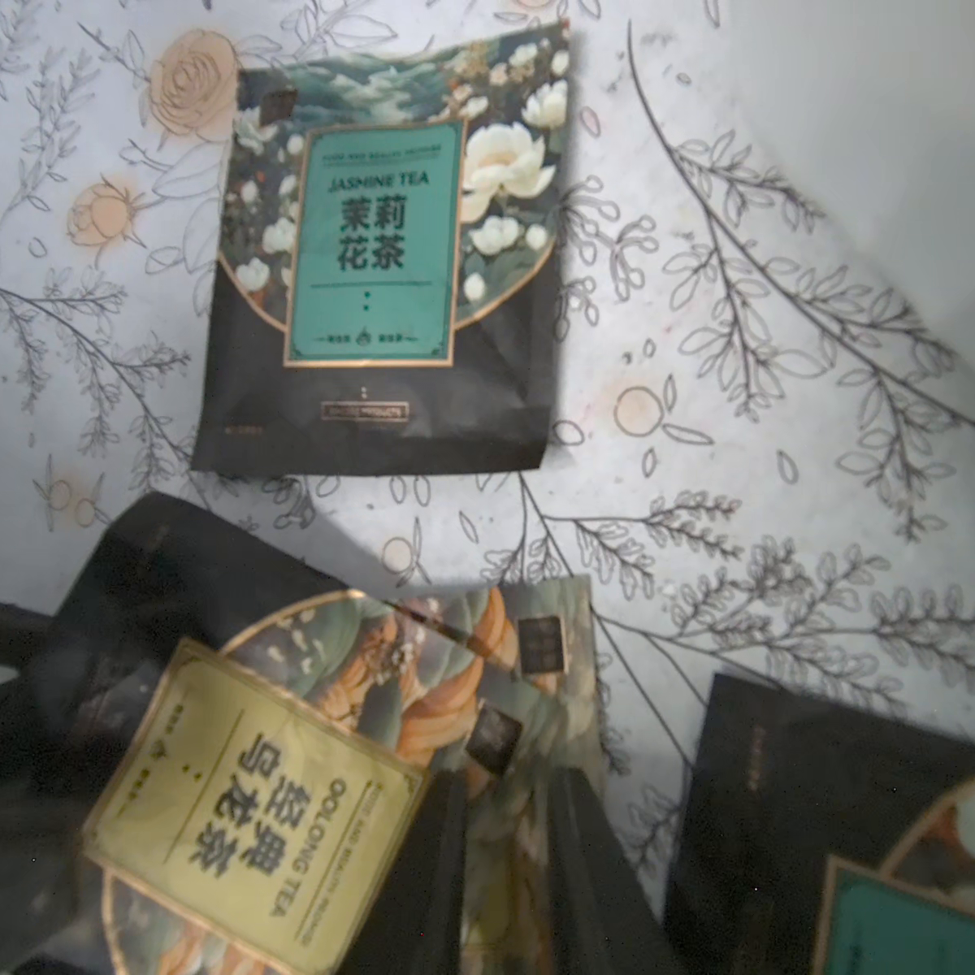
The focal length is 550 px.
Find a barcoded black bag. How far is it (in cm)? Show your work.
Position in the image: (387, 275)
Edges: (371, 474), (391, 59)
Span in pixels = √((391 - 371)² + (474 - 59)²) = 415 px
Real span ≈ 8.7 cm
Distance from the camera = focal length · real span / span in pixels = 550 · 8.7 / 415 = 11.5 cm
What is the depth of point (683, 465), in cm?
10.1
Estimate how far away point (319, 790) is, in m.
0.10
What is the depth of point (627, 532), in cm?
10.2
